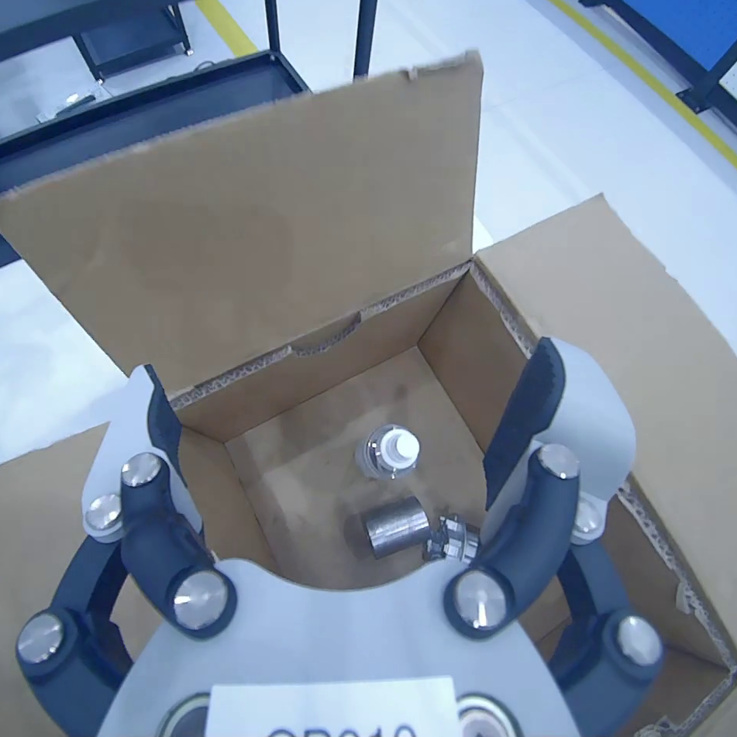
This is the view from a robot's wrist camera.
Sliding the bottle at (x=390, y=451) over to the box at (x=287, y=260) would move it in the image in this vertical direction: up.
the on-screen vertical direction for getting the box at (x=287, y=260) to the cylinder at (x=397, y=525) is down
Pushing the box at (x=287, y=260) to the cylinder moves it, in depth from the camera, farther
